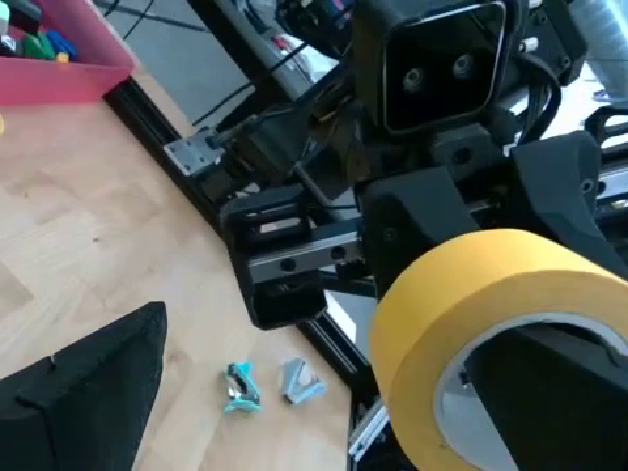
Looking at the image, how far left or right of the fingertips is the yellow tape roll?
[A] 0.033 meters to the right [B] 0.033 meters to the left
A
Let me know the depth of the yellow tape roll.
[A] 0.146 meters [B] 0.271 meters [C] 0.079 meters [D] 0.043 meters
C
